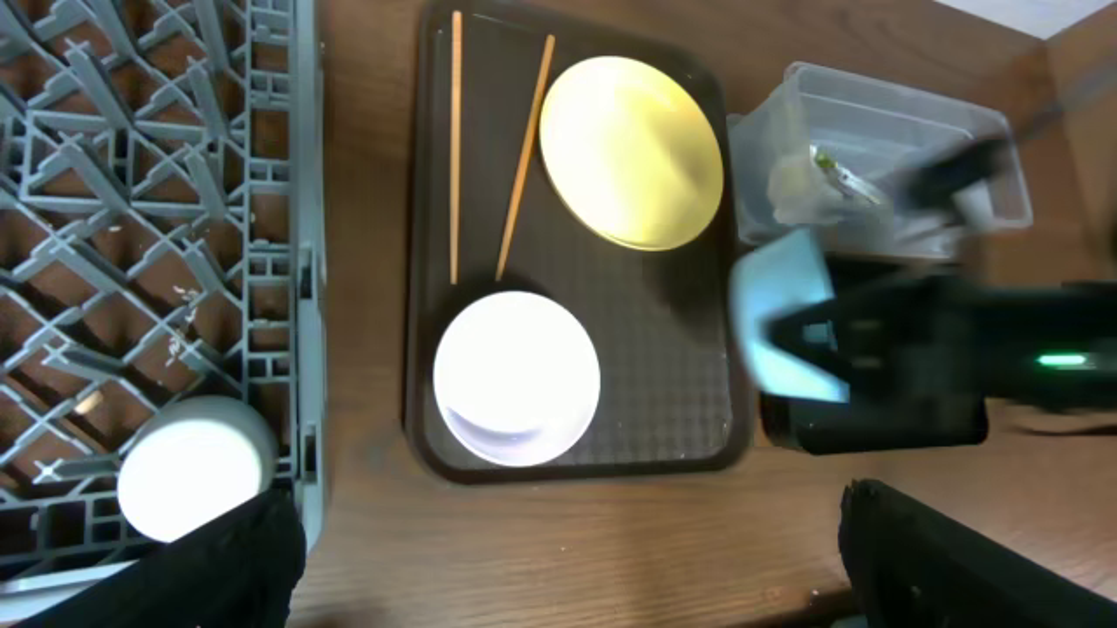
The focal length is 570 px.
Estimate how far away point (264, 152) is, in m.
0.394
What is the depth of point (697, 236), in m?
0.533
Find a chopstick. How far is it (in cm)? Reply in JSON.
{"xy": [548, 46], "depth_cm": 50.9}
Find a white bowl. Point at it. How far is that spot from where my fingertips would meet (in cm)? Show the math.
Where the fingertips would meet: at (557, 515), depth ≈ 9.5 cm
White bowl: at (517, 372), depth ≈ 43.1 cm
Forward = object depth − fingertip depth = 43.1 − 9.5 = 33.6 cm
Right of the fingertips ≈ -3.4 cm
Down from the fingertips ≈ 1.0 cm
Distance = √(forward² + right² + down²) = √(33.6² + (-3.4)² + 1.0²) = 33.8 cm
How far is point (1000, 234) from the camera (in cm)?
73.2
